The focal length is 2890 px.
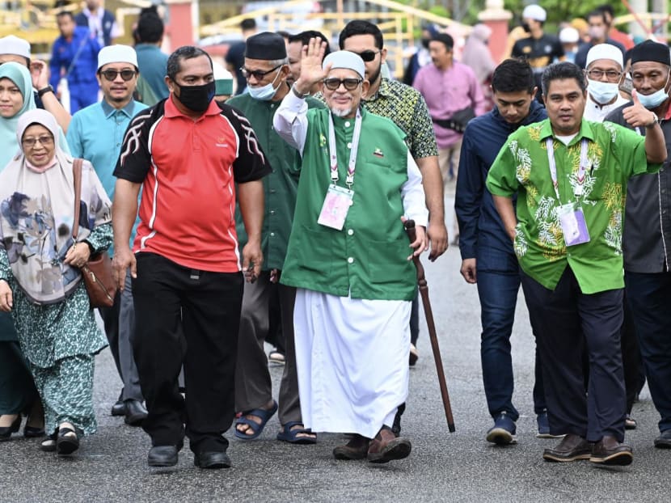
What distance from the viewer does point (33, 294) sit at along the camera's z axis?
1507 centimetres

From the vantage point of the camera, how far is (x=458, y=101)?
3304 cm

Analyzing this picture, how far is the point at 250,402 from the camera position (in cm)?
1597

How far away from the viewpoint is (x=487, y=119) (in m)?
15.9

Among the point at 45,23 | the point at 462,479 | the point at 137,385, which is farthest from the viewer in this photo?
the point at 45,23

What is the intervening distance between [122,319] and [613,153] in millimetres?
3965

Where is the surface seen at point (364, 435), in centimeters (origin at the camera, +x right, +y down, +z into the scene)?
(14, 92, 1446)

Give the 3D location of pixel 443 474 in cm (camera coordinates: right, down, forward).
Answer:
(53, 109, 1410)

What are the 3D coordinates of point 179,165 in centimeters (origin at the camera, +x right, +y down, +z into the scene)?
(-76, -42, 1409)

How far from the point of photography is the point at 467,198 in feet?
52.3

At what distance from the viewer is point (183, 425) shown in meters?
14.5

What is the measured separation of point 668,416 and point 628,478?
1.58 metres

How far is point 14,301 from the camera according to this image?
15337 millimetres

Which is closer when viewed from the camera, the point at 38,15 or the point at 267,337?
the point at 267,337

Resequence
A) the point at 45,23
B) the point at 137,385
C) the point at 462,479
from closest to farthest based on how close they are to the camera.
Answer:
the point at 462,479 < the point at 137,385 < the point at 45,23

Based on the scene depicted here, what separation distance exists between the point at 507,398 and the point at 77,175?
2.57 meters

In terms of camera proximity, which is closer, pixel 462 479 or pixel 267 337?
pixel 462 479

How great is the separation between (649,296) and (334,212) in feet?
6.57

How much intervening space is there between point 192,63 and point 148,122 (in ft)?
1.20

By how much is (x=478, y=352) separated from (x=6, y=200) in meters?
6.59

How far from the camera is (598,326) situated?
46.8 ft

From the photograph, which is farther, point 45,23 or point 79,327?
point 45,23

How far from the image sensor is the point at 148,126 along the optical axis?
1415 centimetres
